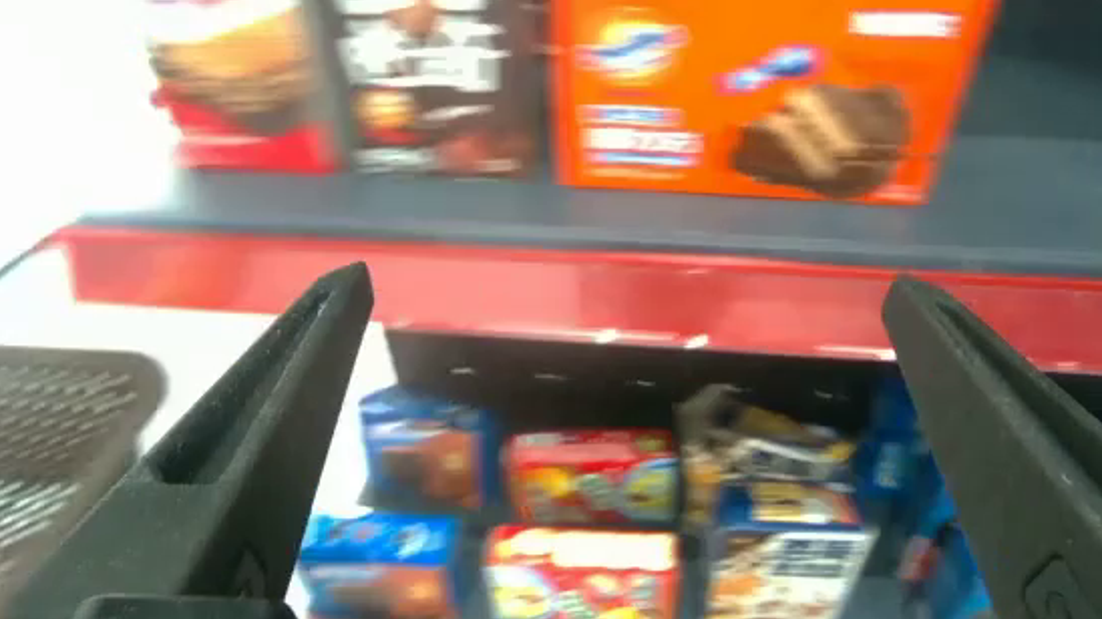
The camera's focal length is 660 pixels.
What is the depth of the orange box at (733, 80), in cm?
27.2
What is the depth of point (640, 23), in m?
0.270
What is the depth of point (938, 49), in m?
0.259
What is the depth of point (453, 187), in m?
0.320
